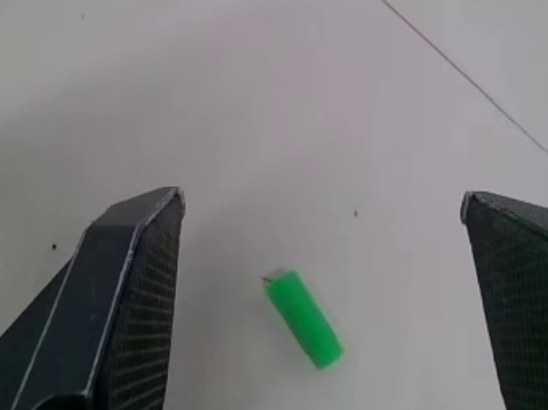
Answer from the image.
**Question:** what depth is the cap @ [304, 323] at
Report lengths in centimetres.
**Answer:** 22 centimetres

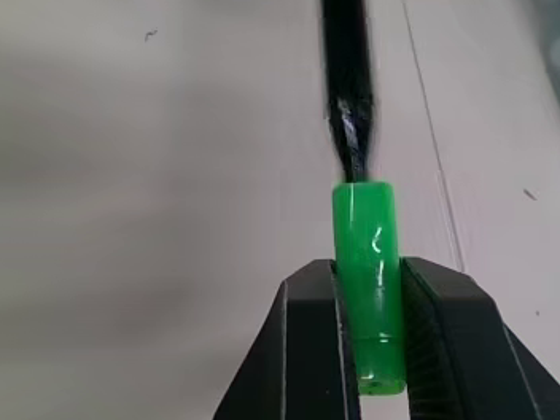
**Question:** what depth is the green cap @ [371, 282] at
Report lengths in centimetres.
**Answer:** 10 centimetres

